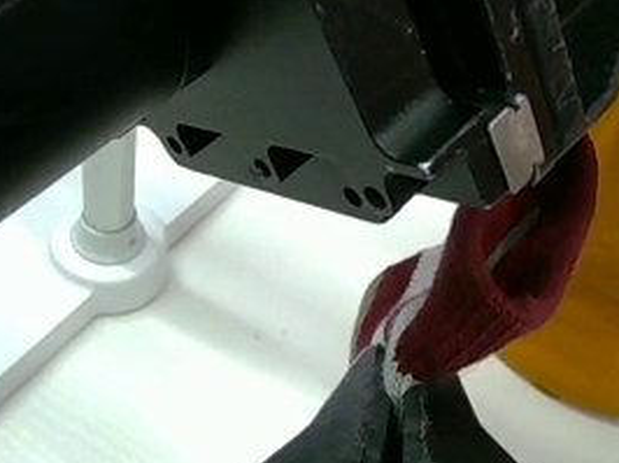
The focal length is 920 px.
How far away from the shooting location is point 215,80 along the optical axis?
0.11 meters

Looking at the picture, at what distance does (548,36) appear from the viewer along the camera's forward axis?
102 mm

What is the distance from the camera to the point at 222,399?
0.45 metres

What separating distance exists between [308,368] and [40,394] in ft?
0.41

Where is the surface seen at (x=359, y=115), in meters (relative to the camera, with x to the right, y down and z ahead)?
(0.005, -0.012, 0.095)

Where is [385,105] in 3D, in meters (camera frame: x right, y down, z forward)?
(0.008, -0.013, 0.096)

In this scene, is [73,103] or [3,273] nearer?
[73,103]

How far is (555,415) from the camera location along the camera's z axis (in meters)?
0.47

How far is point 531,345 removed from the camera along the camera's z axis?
481 mm

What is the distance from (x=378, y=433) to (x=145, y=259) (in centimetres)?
37.8

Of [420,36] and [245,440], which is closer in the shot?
[420,36]

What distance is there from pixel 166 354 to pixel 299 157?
0.36 meters

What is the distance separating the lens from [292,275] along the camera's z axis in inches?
19.88

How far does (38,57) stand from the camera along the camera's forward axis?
0.08 metres

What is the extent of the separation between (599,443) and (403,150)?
41.0cm

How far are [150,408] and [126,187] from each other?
10.4cm

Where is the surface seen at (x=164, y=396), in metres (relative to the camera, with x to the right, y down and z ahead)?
(-0.068, 0.079, 0.449)

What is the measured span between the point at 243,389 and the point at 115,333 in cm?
6.9

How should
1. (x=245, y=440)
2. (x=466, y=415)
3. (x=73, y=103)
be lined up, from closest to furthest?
(x=73, y=103) < (x=466, y=415) < (x=245, y=440)

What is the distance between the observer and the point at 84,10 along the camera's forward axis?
3.27 inches

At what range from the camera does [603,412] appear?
469 millimetres

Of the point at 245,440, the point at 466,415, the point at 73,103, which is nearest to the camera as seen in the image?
the point at 73,103

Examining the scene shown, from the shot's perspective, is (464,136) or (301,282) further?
(301,282)
